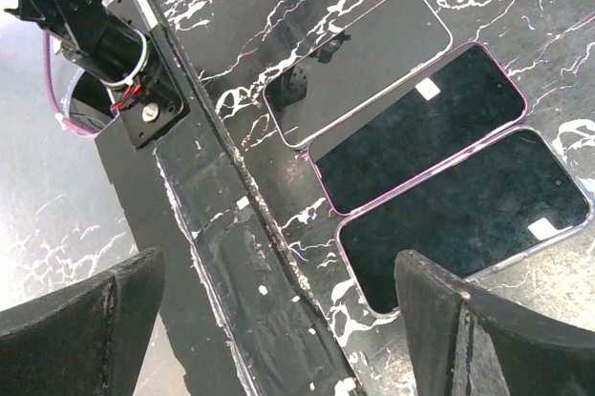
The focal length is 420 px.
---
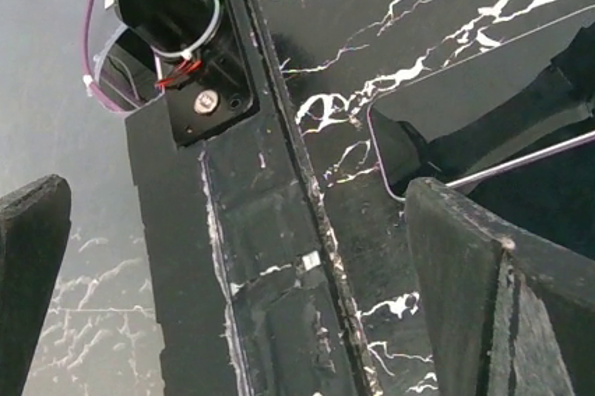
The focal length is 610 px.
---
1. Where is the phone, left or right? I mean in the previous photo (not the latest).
right
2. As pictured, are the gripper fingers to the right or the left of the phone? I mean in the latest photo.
left
